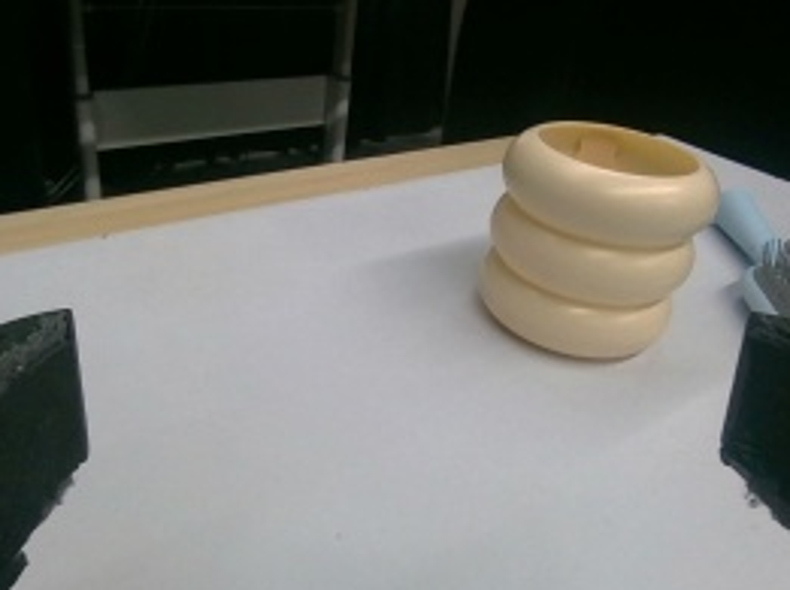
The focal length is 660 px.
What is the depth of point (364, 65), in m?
2.307
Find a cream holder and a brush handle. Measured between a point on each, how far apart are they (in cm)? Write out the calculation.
Cream holder: pixel (609, 201), depth ≈ 29.0 cm
Brush handle: pixel (740, 219), depth ≈ 48.0 cm
Offset across the image ≈ 17.4 cm
Depth offset = 48.0 - 29.0 = 19.0 cm
Straight-line distance = √(offset across the image² + depth offset²) = √(17.4² + 19.0²) = 25.8 cm
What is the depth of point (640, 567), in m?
0.235
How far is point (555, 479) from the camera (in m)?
0.266
